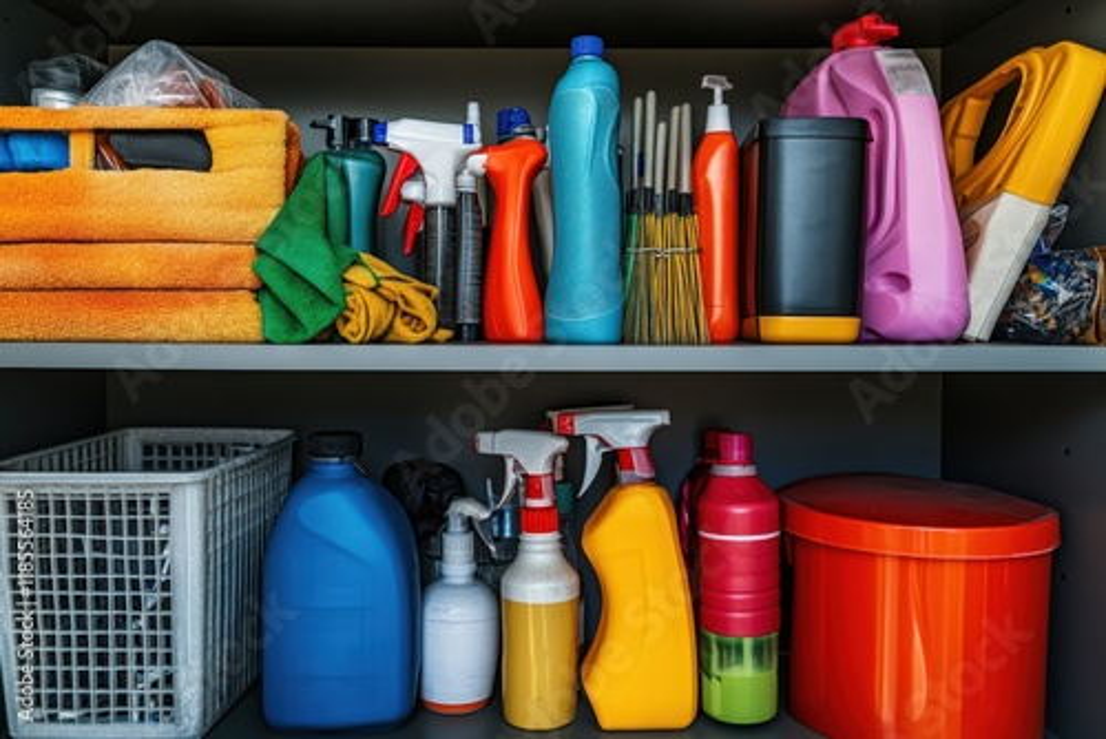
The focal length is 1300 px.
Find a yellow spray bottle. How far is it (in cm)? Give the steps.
Pixel: (635, 583)
Edge pixels: (616, 410), (653, 729)
Size in the image = √((653 − 616)² + (729 − 410)²) = 321 px
Actual size ≈ 28.0 cm
Distance from the camera = focal length × actual size ÷ size in the image = 1300 × 28.0 ÷ 321 = 113.4 cm
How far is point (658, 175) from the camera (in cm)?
116.7
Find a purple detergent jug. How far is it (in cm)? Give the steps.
Pixel: (896, 184)
Edge pixels: (859, 18), (932, 339)
Size in the image = √((932 − 859)² + (339 − 18)²) = 329 px
Actual size ≈ 27.9 cm
Distance from the camera = focal length × actual size ÷ size in the image = 1300 × 27.9 ÷ 329 = 110.2 cm
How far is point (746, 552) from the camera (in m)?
1.138
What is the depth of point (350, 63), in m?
1.344
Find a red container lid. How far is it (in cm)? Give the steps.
Pixel: (916, 518)
Edge pixels: (781, 503), (1058, 532)
Size in the image = √((1058 − 781)² + (532 − 503)²) = 279 px
Actual size ≈ 23.8 cm
Distance from the camera = focal length × actual size ÷ size in the image = 1300 × 23.8 ÷ 279 = 110.9 cm
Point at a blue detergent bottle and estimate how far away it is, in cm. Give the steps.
Pixel: (585, 202)
Edge pixels: (585, 341), (587, 36)
Size in the image = √((587 − 585)² + (341 − 36)²) = 305 px
Actual size ≈ 25.7 cm
Distance from the camera = focal length × actual size ÷ size in the image = 1300 × 25.7 ÷ 305 = 109.5 cm
